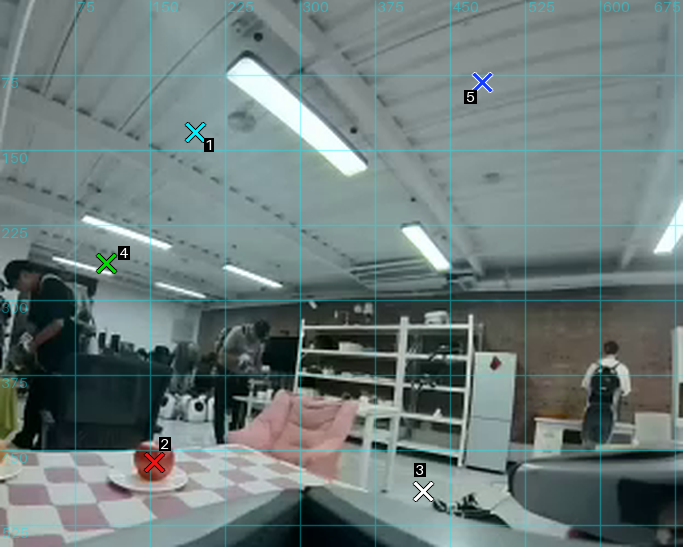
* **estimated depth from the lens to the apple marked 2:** 0.48 m.
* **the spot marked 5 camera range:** 1.96 m.
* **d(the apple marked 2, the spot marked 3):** 2.96 m.
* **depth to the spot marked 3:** 2.64 m.
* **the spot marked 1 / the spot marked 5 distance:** 2.16 m.
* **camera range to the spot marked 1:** 2.57 m.
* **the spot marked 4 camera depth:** 4.47 m.
